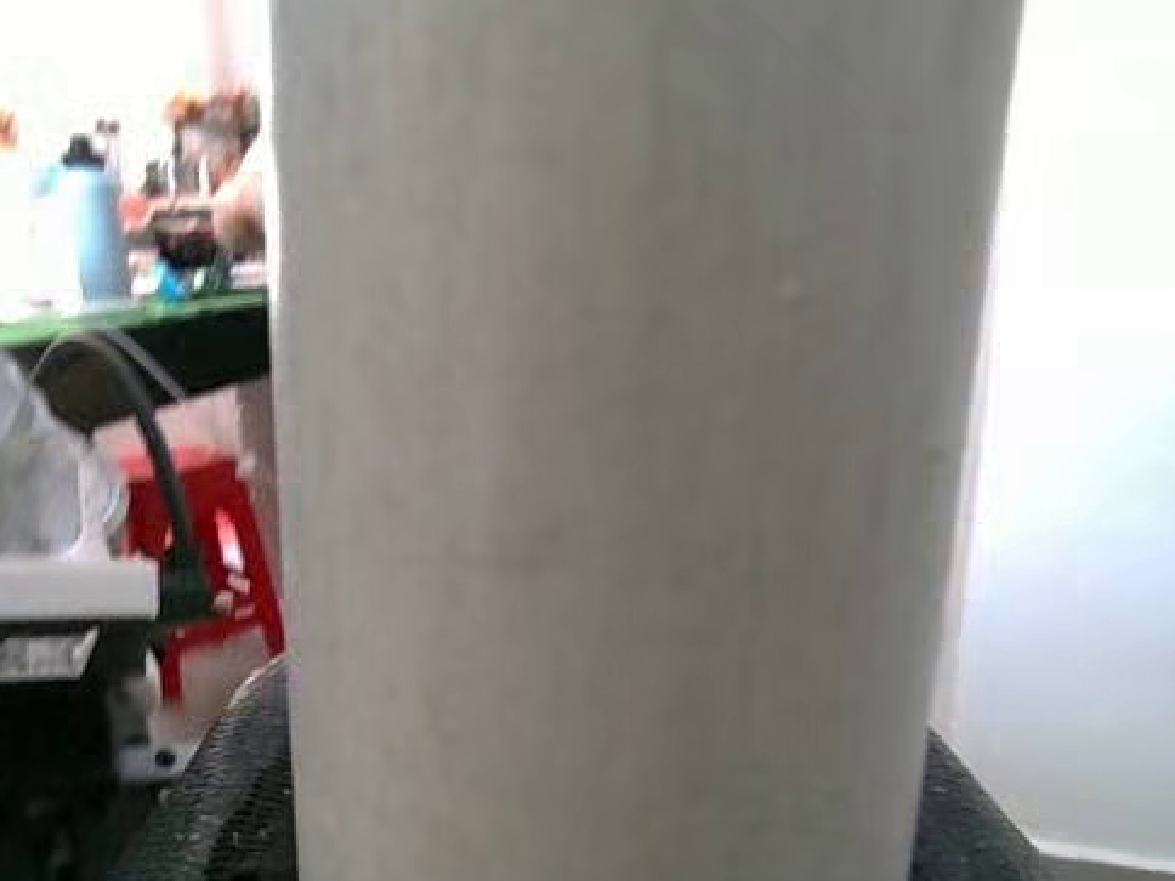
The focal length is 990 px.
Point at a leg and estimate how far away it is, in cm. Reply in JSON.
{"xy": [639, 535], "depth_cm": 4.9}
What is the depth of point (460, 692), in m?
0.05
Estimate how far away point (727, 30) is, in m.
0.04
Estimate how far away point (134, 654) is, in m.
0.20
